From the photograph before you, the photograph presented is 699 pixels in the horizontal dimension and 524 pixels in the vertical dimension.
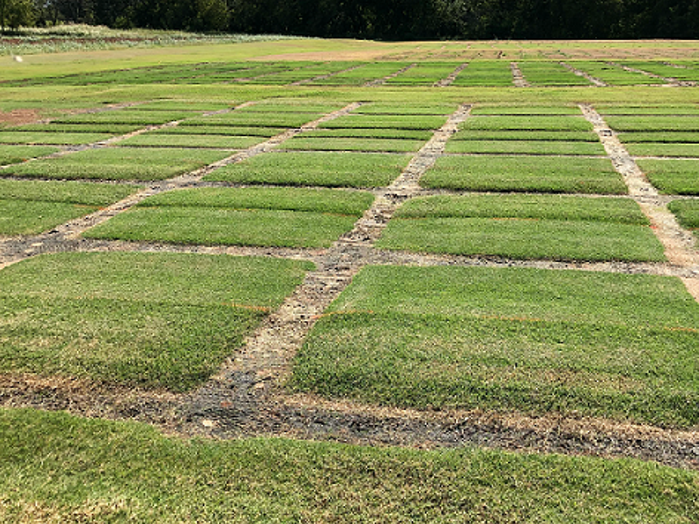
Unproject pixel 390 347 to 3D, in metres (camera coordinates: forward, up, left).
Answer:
(5.99, -0.79, -0.39)

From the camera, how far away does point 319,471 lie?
173 inches

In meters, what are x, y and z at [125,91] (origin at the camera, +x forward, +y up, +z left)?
(31.40, 8.30, 10.81)

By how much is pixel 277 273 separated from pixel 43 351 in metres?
2.77

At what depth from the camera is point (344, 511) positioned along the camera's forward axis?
159 inches

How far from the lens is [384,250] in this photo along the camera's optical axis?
8889mm

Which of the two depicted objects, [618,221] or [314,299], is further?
[618,221]

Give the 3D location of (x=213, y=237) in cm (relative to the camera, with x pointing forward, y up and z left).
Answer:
(947, 36, 196)

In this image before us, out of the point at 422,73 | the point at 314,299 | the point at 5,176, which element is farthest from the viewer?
the point at 422,73

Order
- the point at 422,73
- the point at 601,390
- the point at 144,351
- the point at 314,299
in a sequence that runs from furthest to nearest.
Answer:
the point at 422,73 > the point at 314,299 > the point at 144,351 > the point at 601,390

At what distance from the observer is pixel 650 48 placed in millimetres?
56721

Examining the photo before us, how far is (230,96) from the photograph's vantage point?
28.6 m

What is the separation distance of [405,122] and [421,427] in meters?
16.5

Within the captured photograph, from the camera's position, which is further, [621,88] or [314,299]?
[621,88]

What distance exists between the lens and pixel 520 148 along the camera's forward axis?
1570 cm

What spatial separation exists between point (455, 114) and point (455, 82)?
41.4ft

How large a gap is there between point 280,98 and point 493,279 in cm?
2203

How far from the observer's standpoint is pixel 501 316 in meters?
6.50

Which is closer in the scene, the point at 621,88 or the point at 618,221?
the point at 618,221

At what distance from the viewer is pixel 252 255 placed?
8.82 meters

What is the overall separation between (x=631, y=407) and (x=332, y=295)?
3581mm

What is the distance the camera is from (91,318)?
682cm

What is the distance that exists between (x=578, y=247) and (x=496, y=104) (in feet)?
56.5
